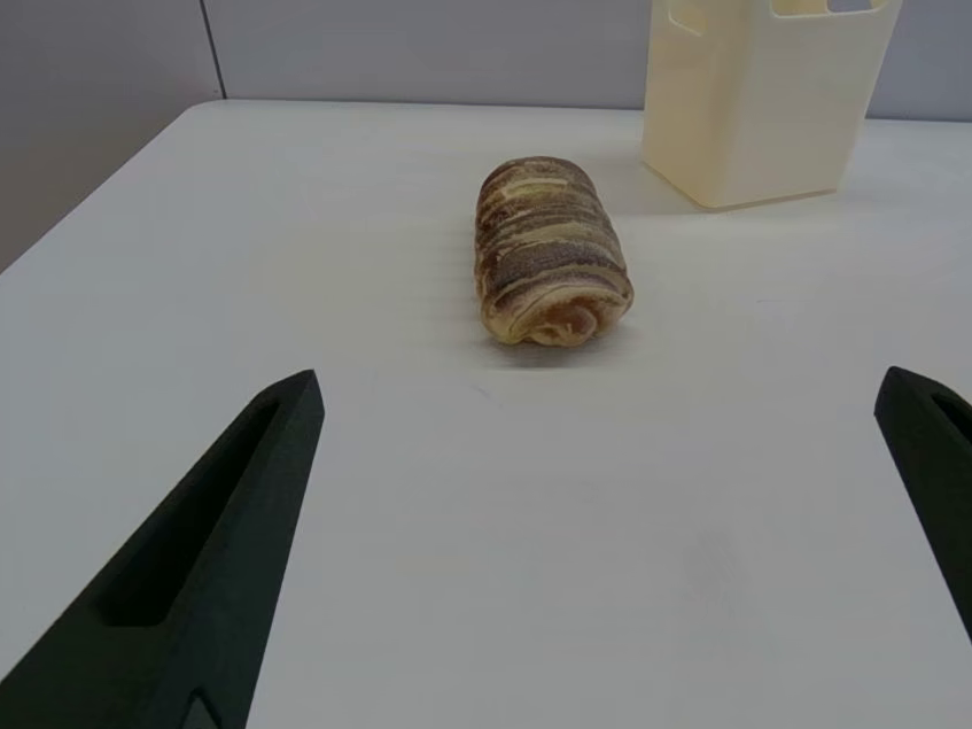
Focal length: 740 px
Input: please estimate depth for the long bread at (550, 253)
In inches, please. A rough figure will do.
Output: 13 inches
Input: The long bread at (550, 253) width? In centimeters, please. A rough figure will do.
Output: 7 centimeters
